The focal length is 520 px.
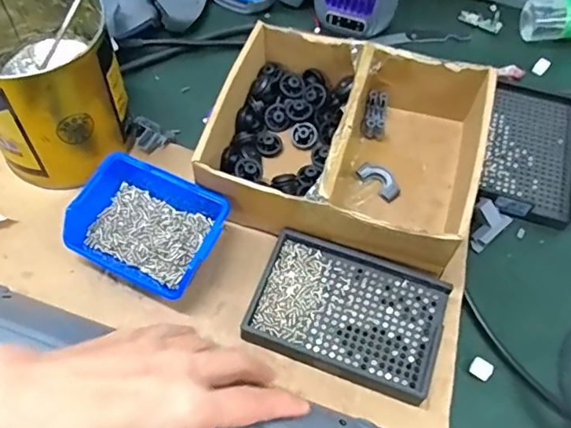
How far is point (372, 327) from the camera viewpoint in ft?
1.243

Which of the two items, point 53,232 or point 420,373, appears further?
point 53,232

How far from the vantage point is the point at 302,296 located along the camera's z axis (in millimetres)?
386

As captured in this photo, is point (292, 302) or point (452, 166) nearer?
point (292, 302)

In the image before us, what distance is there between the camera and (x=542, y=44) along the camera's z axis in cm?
55.9

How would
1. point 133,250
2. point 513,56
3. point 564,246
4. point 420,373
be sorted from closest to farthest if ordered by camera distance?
point 420,373 → point 133,250 → point 564,246 → point 513,56

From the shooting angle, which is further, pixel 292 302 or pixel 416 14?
pixel 416 14

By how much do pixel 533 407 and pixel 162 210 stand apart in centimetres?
31.4

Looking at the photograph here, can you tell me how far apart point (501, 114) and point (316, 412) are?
1.088 ft

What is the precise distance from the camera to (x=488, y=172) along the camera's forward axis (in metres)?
0.461

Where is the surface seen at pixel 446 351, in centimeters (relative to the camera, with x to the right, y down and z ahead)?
(11.7, 10.1, 38.4)

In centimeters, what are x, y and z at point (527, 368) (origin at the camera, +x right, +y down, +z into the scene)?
(17.8, 11.5, 39.2)

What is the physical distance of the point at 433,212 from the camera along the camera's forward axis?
43.8 cm

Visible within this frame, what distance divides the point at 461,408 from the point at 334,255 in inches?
5.51

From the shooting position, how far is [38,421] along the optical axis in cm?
21.2

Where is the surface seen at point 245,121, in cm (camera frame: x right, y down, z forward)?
(-3.6, -8.1, 45.8)

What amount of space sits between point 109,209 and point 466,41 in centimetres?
39.6

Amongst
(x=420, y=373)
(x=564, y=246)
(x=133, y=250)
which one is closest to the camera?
(x=420, y=373)

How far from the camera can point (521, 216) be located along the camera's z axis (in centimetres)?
44.4

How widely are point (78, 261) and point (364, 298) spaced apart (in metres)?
0.223

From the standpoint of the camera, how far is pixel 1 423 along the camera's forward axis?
205 mm

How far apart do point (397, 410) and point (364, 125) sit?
9.52 inches

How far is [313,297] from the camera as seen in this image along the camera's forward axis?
387 mm
